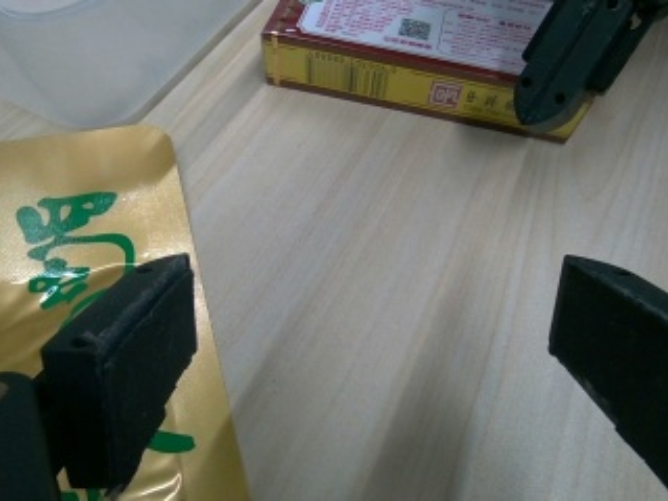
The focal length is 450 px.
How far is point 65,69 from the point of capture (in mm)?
134

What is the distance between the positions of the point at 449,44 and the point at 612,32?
5.4cm

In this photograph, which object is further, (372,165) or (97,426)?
(372,165)

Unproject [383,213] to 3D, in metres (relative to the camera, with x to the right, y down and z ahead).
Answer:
(0.017, -0.012, 0.154)

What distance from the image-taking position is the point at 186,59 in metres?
0.18

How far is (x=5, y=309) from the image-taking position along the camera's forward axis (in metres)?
0.12

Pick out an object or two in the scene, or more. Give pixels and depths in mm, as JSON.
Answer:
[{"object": "green-and-gold snack pouch", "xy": [17, 272], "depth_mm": 128}]

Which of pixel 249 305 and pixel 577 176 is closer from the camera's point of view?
pixel 249 305

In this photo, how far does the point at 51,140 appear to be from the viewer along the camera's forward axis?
5.88 inches

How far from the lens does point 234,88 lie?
0.18m

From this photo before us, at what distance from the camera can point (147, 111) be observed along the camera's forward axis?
0.17 metres

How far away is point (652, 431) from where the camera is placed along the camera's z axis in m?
0.07

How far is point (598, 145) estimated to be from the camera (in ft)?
0.57

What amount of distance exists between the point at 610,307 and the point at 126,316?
0.263ft

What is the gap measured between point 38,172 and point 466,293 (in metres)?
0.14

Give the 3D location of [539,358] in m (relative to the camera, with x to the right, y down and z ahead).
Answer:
(0.059, 0.031, 0.130)

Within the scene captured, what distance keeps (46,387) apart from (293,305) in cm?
7.8

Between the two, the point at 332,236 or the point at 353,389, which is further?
the point at 332,236
